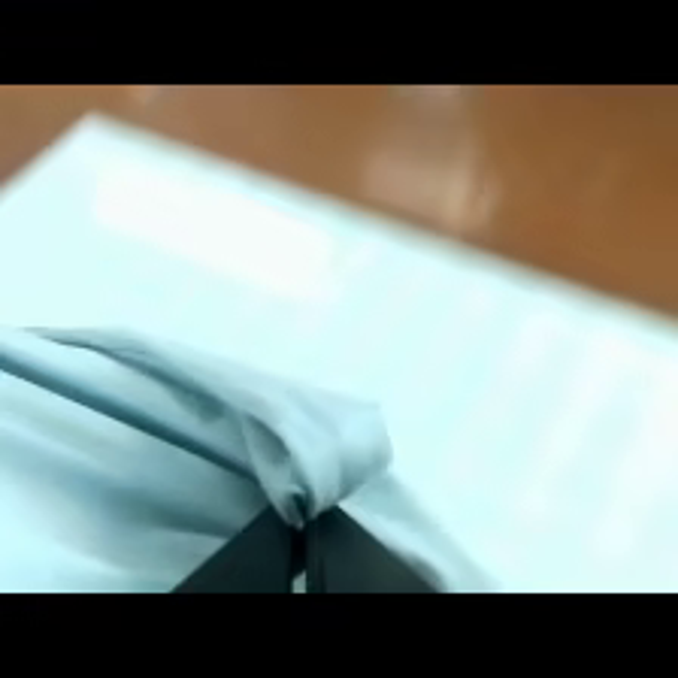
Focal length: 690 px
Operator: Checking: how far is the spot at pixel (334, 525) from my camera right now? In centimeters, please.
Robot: About 16.7 cm.
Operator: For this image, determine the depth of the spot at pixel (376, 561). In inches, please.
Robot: About 5.7 in.
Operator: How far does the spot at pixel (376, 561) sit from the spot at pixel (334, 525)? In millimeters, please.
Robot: About 23 mm.
